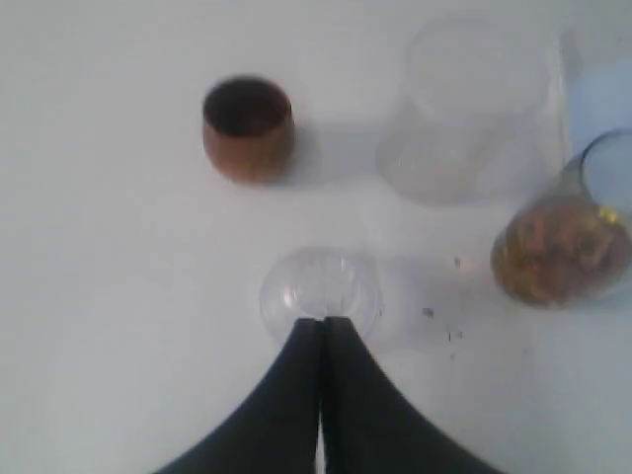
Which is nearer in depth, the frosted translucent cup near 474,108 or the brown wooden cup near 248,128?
the frosted translucent cup

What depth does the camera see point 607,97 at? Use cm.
~48.7 centimeters

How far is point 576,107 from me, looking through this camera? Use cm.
~47.9 centimeters

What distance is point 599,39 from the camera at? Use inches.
~20.6 inches

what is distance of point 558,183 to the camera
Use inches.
~12.8 inches

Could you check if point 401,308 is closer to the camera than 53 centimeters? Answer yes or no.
yes

